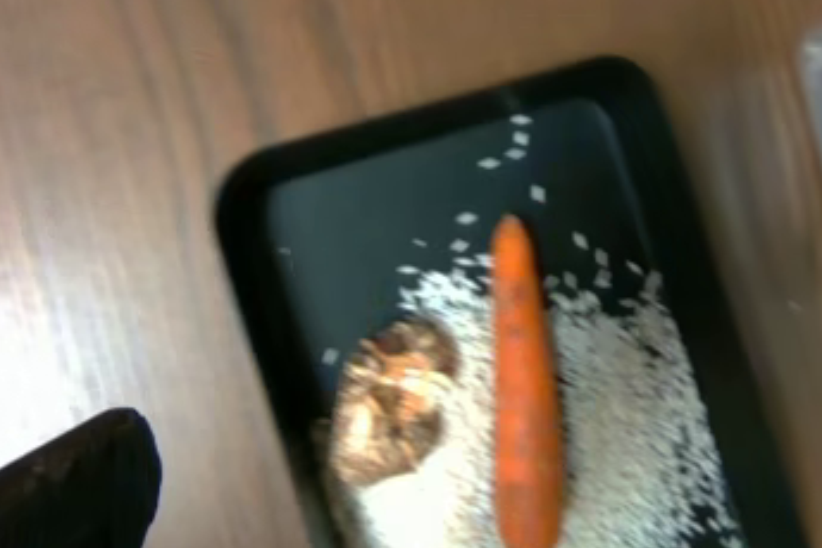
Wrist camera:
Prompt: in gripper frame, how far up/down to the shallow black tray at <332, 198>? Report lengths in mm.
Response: 80 down

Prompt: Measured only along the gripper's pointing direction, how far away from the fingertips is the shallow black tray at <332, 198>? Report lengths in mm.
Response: 215

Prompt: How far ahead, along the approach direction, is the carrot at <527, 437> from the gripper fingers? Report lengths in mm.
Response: 162

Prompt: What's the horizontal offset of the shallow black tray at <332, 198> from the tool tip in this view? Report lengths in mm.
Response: 80 left

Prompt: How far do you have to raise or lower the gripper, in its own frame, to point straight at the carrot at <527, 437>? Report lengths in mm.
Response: 160 down

